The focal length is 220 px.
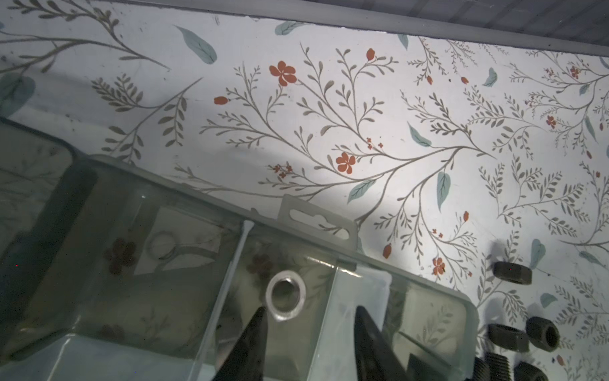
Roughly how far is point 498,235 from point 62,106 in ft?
1.07

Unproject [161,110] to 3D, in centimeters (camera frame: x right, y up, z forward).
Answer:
(-8.8, 4.6, 14.0)

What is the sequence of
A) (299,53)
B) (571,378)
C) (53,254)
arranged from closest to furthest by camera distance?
(53,254) → (299,53) → (571,378)

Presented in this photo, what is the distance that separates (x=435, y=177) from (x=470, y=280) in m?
0.08

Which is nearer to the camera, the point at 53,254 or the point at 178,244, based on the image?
the point at 53,254

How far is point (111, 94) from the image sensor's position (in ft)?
0.44

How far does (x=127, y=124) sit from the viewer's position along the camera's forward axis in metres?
0.13

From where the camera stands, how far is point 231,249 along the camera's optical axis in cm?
13.6

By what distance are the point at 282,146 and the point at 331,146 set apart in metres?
0.04

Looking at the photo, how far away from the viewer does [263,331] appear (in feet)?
0.28

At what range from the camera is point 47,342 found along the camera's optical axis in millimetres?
98

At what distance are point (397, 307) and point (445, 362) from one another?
0.135 ft

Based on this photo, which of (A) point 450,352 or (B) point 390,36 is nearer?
(A) point 450,352

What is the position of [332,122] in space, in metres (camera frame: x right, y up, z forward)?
(0.021, 0.048, 0.170)

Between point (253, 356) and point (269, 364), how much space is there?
76mm

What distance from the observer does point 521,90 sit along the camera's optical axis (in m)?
0.24

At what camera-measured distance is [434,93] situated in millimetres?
203

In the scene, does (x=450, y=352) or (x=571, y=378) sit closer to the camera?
(x=450, y=352)

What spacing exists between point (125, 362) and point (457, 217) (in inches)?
9.49

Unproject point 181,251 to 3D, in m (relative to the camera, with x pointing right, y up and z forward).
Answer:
(-0.070, -0.032, 0.130)

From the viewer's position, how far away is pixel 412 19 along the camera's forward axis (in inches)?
9.07

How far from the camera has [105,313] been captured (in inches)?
4.58

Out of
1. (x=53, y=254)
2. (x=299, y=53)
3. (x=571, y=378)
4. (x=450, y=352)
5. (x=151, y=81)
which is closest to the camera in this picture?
(x=53, y=254)
